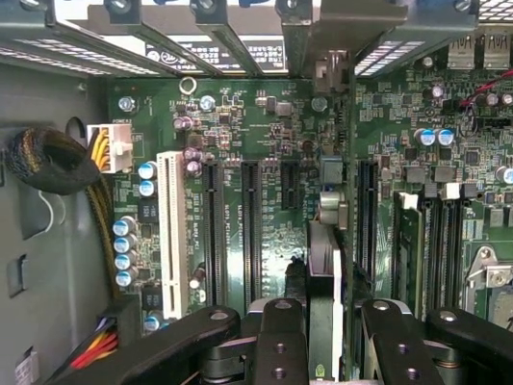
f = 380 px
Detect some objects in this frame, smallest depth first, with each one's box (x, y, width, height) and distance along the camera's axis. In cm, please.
white power connector: [87, 123, 46, 50], 18.1 cm
white PCI slot: [157, 151, 32, 168], 18.8 cm
blue cylindrical capacitor: [114, 234, 23, 19], 19.5 cm
blue cylindrical capacitor: [414, 129, 22, 17], 19.5 cm
blue cylindrical capacitor: [113, 216, 24, 21], 19.6 cm
black expansion slot: [357, 161, 21, 120], 19.7 cm
black expansion slot: [280, 160, 21, 50], 19.9 cm
black expansion slot: [241, 161, 22, 148], 19.9 cm
black expansion slot: [202, 162, 25, 143], 20.2 cm
black expansion slot: [441, 199, 23, 108], 20.5 cm

